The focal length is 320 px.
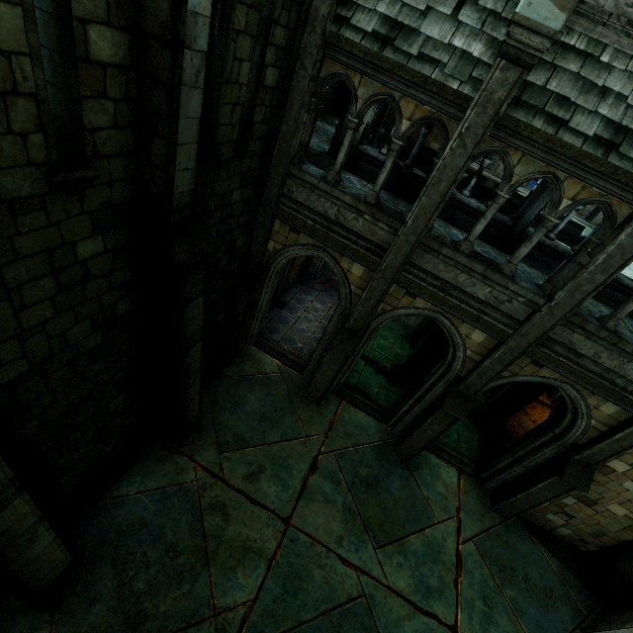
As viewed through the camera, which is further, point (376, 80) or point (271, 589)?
point (271, 589)

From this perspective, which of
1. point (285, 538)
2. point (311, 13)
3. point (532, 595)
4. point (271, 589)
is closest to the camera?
point (311, 13)

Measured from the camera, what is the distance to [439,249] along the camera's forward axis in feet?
21.5

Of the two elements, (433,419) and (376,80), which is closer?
(376,80)

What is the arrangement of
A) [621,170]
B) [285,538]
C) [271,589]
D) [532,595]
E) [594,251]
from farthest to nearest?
[532,595] > [285,538] > [271,589] > [594,251] > [621,170]

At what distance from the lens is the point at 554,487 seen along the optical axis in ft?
26.4

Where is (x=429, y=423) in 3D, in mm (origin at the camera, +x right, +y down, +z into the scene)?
(3058, 2898, 8547)

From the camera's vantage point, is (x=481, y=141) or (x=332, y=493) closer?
(x=481, y=141)

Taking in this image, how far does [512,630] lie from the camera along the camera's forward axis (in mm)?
7273

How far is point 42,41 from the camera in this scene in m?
2.73

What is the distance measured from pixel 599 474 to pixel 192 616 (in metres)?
9.55

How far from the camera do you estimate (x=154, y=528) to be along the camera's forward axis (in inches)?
251

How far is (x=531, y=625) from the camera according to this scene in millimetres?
7484

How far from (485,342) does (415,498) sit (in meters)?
4.81

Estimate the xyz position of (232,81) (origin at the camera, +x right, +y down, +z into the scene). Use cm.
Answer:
(-125, -352, 474)

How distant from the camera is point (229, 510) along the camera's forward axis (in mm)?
7043

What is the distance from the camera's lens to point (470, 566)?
26.2 feet

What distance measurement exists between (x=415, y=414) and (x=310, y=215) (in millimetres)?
6411

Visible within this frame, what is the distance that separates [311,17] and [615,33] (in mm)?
4876

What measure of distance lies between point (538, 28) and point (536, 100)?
1051 mm

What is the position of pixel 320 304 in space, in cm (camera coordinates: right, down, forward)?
(20, -55, 1414)

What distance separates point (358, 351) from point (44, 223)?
725 cm

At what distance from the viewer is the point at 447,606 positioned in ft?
23.5
